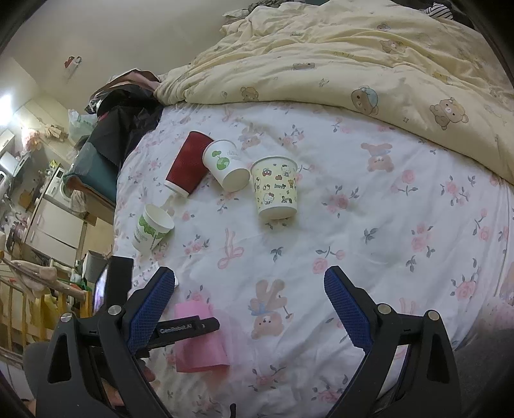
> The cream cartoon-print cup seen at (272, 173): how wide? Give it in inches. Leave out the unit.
2.3
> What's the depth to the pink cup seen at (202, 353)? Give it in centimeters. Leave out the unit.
18.7
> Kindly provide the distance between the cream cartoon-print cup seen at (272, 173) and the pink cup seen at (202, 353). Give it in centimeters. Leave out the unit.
24.4
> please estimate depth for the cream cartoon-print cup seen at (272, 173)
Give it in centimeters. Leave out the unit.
25.6
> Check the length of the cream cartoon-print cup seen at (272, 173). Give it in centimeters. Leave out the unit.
8.6
